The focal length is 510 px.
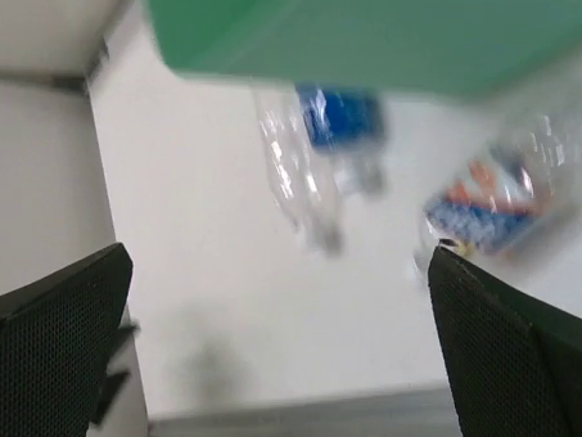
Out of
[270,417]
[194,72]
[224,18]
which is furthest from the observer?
[270,417]

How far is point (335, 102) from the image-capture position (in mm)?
467

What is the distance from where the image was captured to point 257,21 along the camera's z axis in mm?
216

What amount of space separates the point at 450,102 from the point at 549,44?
0.325ft

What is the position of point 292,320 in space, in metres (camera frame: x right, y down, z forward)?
(0.002, 0.121, 0.604)

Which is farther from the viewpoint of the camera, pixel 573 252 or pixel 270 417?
pixel 270 417

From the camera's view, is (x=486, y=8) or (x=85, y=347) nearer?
(x=85, y=347)

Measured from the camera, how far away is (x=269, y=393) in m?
0.648

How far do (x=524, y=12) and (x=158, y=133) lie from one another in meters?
0.640

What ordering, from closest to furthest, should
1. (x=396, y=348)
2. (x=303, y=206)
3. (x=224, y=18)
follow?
1. (x=224, y=18)
2. (x=396, y=348)
3. (x=303, y=206)

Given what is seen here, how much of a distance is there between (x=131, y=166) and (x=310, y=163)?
46.2cm

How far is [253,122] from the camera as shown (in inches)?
24.97

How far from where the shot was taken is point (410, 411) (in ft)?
1.596

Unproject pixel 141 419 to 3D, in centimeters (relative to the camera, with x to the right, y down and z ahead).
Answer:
(-28.7, 38.7, 98.8)

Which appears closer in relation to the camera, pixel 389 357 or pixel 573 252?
pixel 573 252

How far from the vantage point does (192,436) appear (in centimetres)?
80.2

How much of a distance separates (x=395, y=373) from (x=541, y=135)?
261 mm

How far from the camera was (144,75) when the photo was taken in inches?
33.31

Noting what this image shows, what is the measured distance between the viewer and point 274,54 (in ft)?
0.817

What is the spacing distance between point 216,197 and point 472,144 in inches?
15.26

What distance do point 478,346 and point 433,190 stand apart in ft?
1.168

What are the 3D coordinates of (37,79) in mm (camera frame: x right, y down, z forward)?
(-527, -290, 1036)

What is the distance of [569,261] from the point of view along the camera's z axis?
36.8 centimetres
